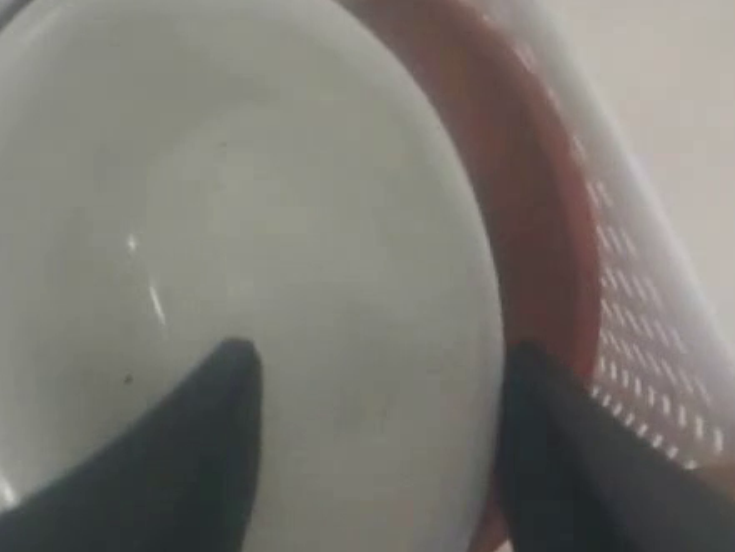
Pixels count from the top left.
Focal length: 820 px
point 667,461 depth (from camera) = 8.7 centimetres
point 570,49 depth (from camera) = 22.6 centimetres
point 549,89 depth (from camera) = 22.8 centimetres
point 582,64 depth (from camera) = 22.7 centimetres
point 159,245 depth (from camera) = 12.9 centimetres
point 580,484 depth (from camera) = 8.5 centimetres
